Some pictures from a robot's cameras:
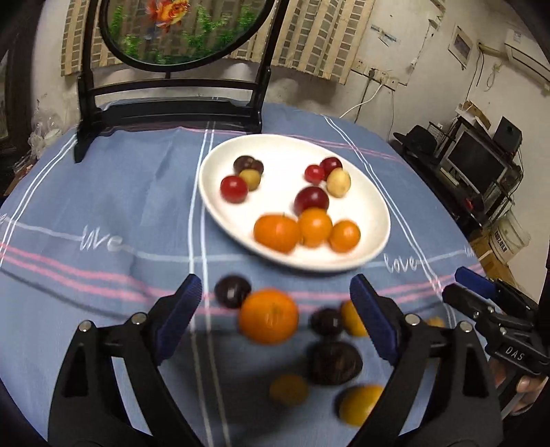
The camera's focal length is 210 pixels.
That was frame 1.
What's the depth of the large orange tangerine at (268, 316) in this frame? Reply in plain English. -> The large orange tangerine at (268, 316) is at a depth of 5 in.
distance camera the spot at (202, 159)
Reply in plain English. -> From the lens, the spot at (202, 159) is about 12 in away.
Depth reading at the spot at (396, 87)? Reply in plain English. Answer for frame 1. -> The z-distance from the camera to the spot at (396, 87) is 36 in.
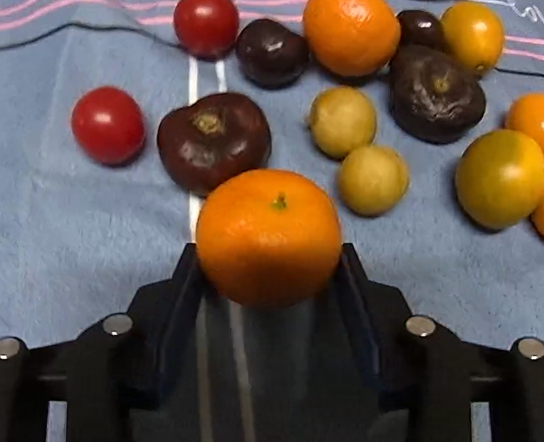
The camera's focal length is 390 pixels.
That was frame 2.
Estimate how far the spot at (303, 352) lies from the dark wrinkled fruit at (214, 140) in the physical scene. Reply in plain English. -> The direct distance between the dark wrinkled fruit at (214, 140) and the spot at (303, 352) works out to 3 in.
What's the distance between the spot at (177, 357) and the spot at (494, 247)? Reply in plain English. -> Measured point to point, the spot at (177, 357) and the spot at (494, 247) are 5 in apart.
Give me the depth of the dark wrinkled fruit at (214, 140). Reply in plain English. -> The distance between the lens and the dark wrinkled fruit at (214, 140) is 5 in.
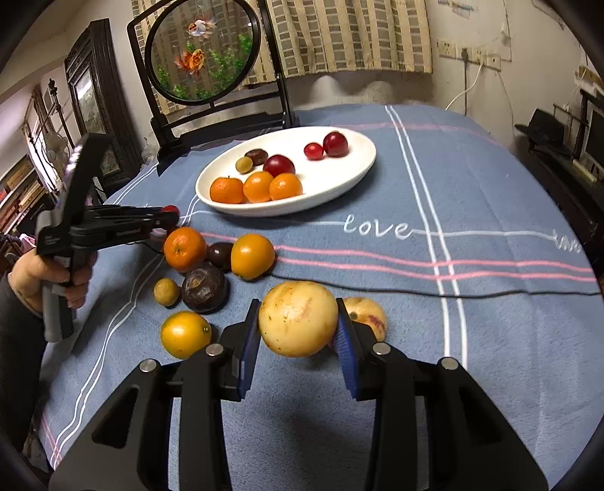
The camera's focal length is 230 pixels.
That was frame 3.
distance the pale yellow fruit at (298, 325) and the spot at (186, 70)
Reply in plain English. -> The segment joining the pale yellow fruit at (298, 325) and the spot at (186, 70) has a length of 23 in.
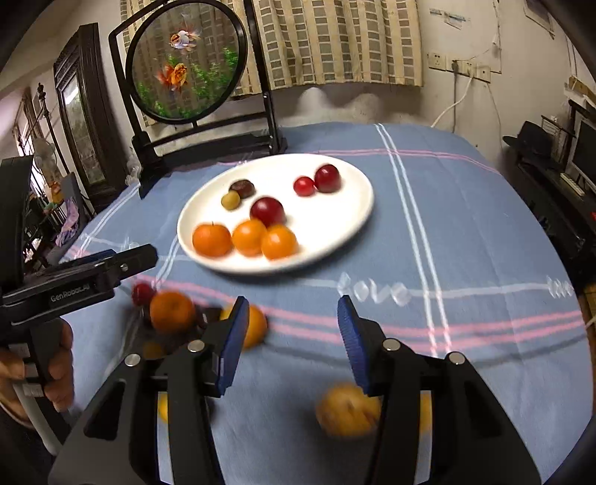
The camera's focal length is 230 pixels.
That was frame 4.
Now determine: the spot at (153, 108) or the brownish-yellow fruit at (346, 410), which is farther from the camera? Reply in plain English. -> Measured from the camera, the farther of the spot at (153, 108) and the brownish-yellow fruit at (346, 410) is the spot at (153, 108).
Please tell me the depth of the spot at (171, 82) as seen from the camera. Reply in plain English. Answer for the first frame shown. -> The depth of the spot at (171, 82) is 11 in.
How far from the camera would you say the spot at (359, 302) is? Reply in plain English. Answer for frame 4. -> The distance between the lens and the spot at (359, 302) is 8 in.
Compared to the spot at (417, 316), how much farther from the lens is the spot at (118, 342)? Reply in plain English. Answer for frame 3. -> The depth of the spot at (118, 342) exceeds that of the spot at (417, 316) by 1 in.
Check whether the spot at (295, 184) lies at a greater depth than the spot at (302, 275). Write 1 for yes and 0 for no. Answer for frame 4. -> 1
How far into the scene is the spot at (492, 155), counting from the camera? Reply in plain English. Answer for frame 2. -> The distance between the lens and the spot at (492, 155) is 5 in.
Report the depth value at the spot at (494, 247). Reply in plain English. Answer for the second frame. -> The spot at (494, 247) sits 6 in from the camera.
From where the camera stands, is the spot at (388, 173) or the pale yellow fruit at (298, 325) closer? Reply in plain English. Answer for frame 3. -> Of the spot at (388, 173) and the pale yellow fruit at (298, 325), the one in front from the camera's view is the pale yellow fruit at (298, 325).
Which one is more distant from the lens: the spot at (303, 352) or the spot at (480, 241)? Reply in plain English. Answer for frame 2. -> Given the spot at (303, 352) and the spot at (480, 241), the farther one from the lens is the spot at (480, 241).
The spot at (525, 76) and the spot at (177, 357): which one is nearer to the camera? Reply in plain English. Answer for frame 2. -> Comparing the spot at (525, 76) with the spot at (177, 357), the nearer to the camera is the spot at (177, 357).
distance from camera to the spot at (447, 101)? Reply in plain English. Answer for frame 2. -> The depth of the spot at (447, 101) is 6 in.
